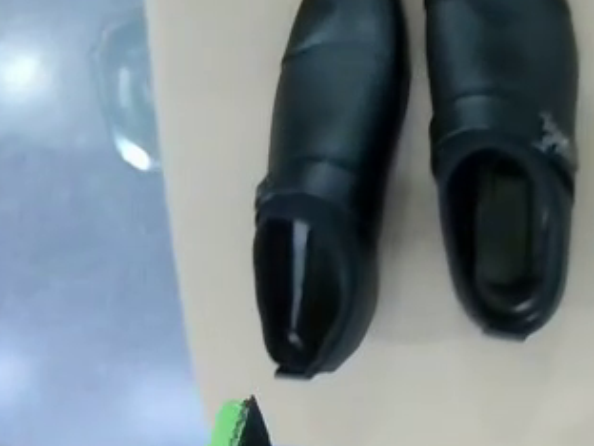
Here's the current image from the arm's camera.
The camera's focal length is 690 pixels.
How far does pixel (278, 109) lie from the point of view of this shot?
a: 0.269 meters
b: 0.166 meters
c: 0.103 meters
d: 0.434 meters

d

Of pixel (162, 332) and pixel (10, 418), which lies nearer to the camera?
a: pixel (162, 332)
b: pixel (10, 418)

a

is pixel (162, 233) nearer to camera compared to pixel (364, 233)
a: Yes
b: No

b

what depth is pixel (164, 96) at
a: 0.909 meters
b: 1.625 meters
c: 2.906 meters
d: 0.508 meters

d

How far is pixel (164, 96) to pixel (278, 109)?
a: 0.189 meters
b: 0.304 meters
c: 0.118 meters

c

